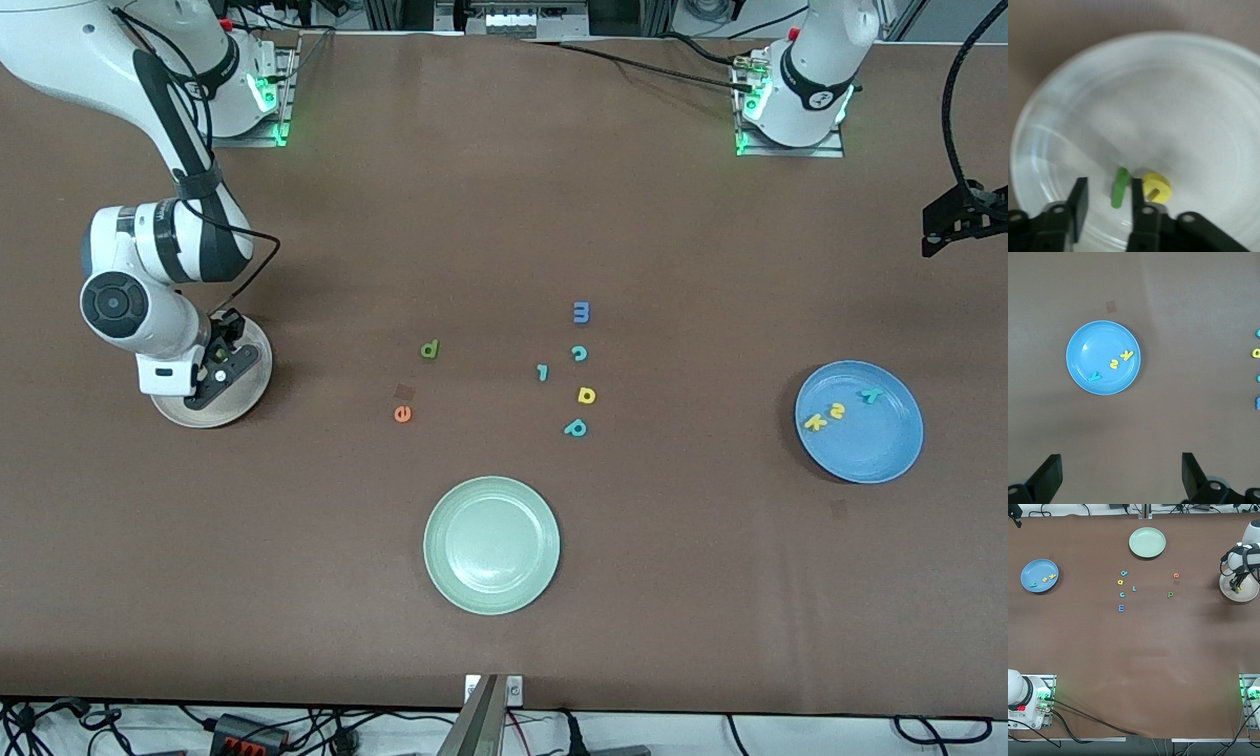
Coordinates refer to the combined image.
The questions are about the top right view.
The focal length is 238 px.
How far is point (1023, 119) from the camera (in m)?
0.145
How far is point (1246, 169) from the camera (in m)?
0.170
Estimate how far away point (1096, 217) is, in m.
0.191
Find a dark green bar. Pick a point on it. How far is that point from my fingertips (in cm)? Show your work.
Where the fingertips would meet: at (1110, 192), depth ~ 16.4 cm
Dark green bar: at (1120, 187), depth ~ 17.3 cm
Forward = object depth - fingertip depth = 17.3 - 16.4 = 0.9 cm
Right of the fingertips ~ 0.7 cm
Down from the fingertips ~ 0.0 cm
Straight-line distance = sqrt(forward**2 + right**2 + down**2) = sqrt(0.9**2 + 0.7**2 + 0.0**2) = 1.1 cm
